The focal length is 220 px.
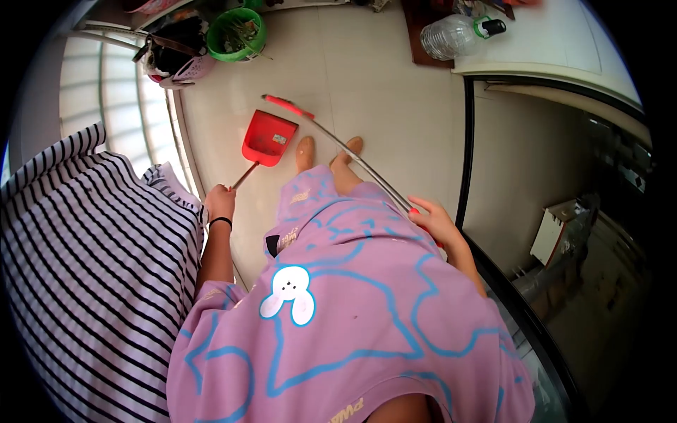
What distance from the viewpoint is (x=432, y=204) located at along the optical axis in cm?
44.1

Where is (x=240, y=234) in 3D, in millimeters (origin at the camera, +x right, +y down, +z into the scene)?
(-692, 126, 1582)

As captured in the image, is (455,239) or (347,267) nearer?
(347,267)

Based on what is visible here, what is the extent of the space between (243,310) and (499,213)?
1.940 meters

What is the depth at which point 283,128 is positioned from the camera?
3.380 ft

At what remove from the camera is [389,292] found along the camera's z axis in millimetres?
191

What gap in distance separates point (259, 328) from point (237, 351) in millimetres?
34

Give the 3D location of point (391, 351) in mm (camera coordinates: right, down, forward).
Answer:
(50, 108, 147)

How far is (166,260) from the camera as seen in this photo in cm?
22.9

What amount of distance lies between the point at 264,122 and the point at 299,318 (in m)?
1.078

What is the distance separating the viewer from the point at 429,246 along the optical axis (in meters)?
0.278

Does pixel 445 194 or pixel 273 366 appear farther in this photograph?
pixel 445 194

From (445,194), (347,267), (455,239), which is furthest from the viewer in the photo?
(445,194)

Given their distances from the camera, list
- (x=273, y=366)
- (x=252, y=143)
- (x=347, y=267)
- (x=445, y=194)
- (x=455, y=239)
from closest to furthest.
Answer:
(x=273, y=366) → (x=347, y=267) → (x=455, y=239) → (x=252, y=143) → (x=445, y=194)

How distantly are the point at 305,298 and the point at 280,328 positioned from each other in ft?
0.125

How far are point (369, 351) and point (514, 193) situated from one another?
1.947 m

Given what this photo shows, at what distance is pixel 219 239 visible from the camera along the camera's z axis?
1.298ft

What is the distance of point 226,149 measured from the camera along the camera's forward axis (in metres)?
1.298

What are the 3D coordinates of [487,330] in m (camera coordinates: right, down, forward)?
(0.168, 0.119, 0.160)

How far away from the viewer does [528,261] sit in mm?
1766

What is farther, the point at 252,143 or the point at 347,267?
the point at 252,143

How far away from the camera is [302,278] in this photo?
21.0cm

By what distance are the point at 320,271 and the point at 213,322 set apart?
0.124 metres
